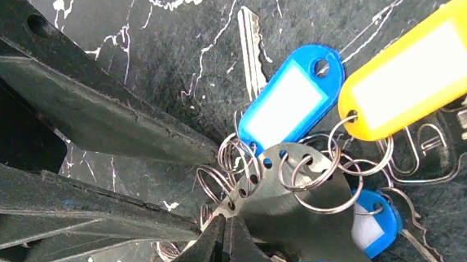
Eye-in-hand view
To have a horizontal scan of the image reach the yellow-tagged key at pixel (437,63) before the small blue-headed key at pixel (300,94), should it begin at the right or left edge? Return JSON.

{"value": "right"}

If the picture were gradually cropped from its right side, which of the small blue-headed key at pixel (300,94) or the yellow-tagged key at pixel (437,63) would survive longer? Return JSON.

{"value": "the small blue-headed key"}

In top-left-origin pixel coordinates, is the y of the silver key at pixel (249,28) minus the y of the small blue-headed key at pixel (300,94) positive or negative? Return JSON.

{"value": "negative"}

